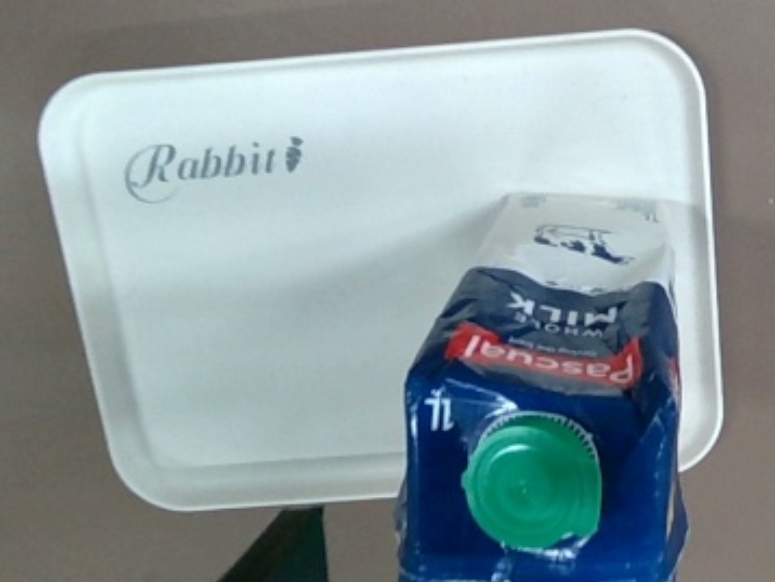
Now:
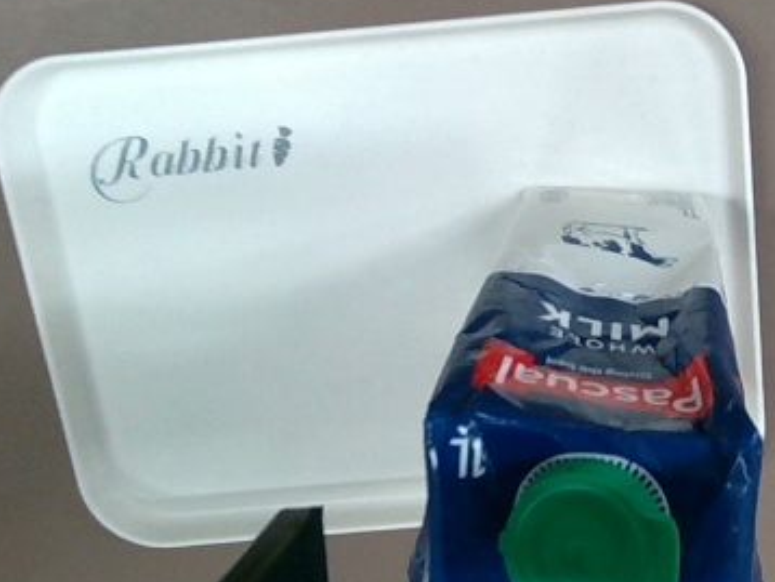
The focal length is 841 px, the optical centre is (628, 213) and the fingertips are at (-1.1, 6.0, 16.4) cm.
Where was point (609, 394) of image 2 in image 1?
[558, 368]
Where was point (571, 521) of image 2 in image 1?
[519, 465]
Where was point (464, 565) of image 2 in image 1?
[434, 499]
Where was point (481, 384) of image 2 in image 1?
[452, 356]
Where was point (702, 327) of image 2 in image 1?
[643, 315]
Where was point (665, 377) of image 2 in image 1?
[607, 355]
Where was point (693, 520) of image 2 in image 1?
[616, 465]
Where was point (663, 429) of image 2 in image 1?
[598, 394]
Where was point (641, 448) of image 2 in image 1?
[578, 409]
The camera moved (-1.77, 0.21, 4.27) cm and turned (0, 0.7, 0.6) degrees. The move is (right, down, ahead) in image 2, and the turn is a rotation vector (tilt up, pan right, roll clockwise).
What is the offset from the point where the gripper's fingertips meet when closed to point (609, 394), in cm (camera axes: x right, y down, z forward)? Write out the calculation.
Match in image 1: (558, 368)
Lens distortion: small
With the camera's turn undone = (558, 368) rotated by (0, -0.7, -0.6) degrees = (549, 369)
Parallax in x = 549 - 609 = -60 px
Pixels from centre = 549 - 628 = -79 px
Depth = (focal length * move right - pixels from centre * move ahead) / parallax = (841 * (-1.77) - (-79) * 4.27) / (-60) = (-1488.57 - (-337.33)) / (-60) = -1151.24 / (-60) = 19.2 cm
Right of the camera = (x - centre x) * depth / focal length = (609 - 628) * 19.2 / 841 = -0.4 cm
Down from the camera = (y - centre y) * depth / focal length = (394 - 213) * 19.2 / 841 = 4.1 cm
From the fingertips = (right, down, depth) - fingertips = (-0.4, 4.1, 19.2) - (-1.1, 6.0, 16.4) = (0.7, -1.9, 2.8) cm
Between the fingers? no
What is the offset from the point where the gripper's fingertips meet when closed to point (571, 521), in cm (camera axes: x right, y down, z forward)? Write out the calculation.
Match in image 1: (519, 465)
Lens distortion: small
With the camera's turn undone = (519, 465) rotated by (0, -0.7, -0.6) degrees = (511, 467)
Parallax in x = 511 - 571 = -60 px
Pixels from centre = 511 - 628 = -117 px
Depth = (focal length * move right - pixels from centre * move ahead) / parallax = (841 * (-1.77) - (-117) * 4.27) / (-60) = (-1488.57 - (-499.59)) / (-60) = -988.98 / (-60) = 16.5 cm
Right of the camera = (x - centre x) * depth / focal length = (571 - 628) * 16.5 / 841 = -1.1 cm
Down from the camera = (y - centre y) * depth / focal length = (521 - 213) * 16.5 / 841 = 6.0 cm
From the fingertips = (right, down, depth) - fingertips = (-1.1, 6.0, 16.5) - (-1.1, 6.0, 16.4) = (0.0, 0.0, 0.1) cm
Between the fingers? yes
